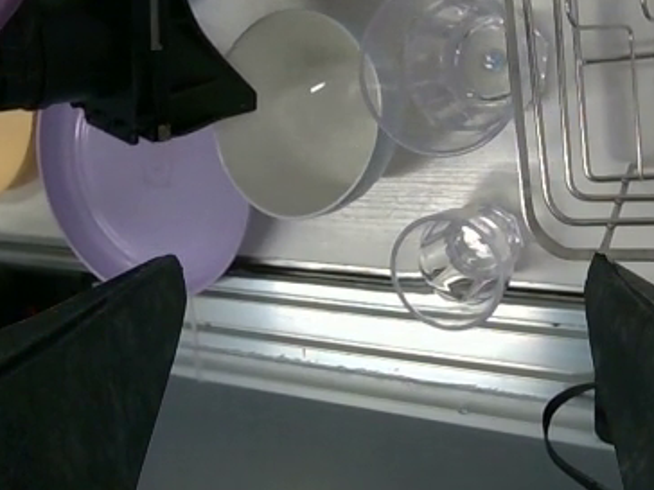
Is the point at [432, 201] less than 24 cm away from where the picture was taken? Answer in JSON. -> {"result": false}
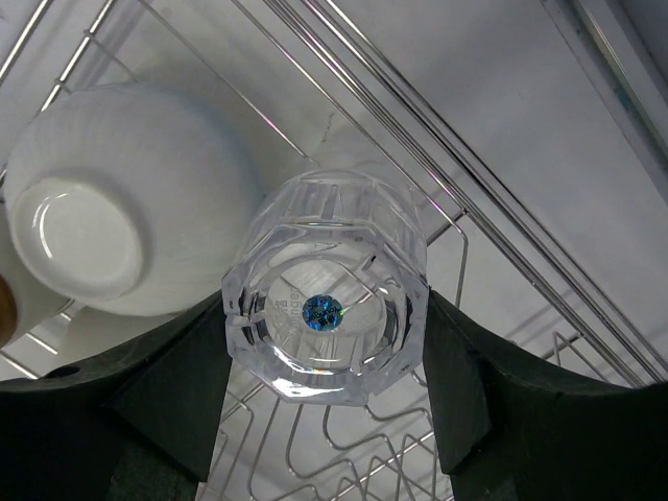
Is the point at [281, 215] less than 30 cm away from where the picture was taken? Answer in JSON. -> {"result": true}
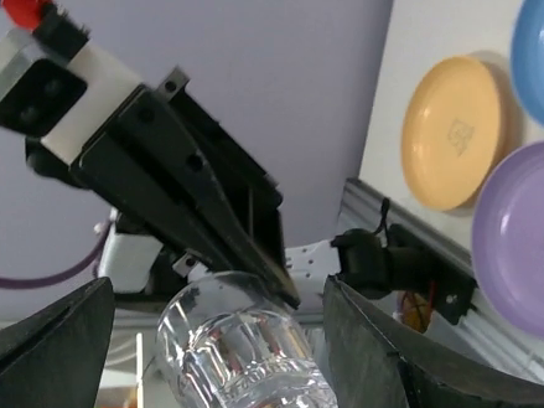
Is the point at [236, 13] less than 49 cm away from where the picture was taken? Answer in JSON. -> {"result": false}
